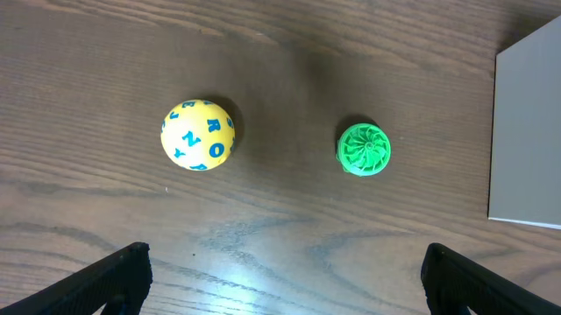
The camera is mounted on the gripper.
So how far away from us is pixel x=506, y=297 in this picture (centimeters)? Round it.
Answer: 6 cm from the camera.
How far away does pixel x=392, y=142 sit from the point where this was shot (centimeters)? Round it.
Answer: Roughly 31 cm.
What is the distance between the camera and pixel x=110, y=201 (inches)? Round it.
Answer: It's 11 in away.
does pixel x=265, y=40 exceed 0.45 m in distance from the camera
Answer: No
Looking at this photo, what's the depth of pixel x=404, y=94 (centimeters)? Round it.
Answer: Somewhere near 31 cm.
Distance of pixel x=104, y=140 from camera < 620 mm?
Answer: Yes
